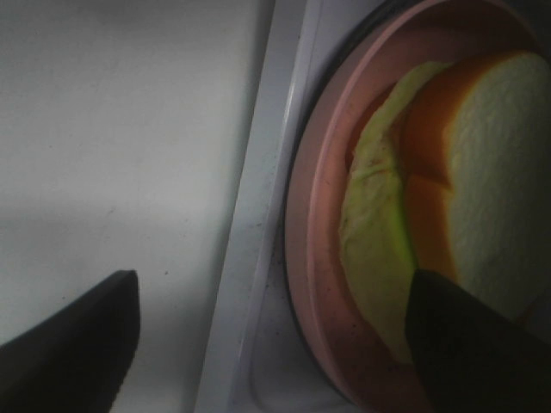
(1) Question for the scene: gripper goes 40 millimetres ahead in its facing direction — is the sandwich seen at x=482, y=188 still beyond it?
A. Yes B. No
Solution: A
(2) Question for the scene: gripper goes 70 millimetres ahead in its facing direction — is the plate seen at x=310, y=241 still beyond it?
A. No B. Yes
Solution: A
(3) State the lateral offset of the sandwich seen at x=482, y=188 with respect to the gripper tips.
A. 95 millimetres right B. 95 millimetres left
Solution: A
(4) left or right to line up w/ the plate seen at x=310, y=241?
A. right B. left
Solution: A
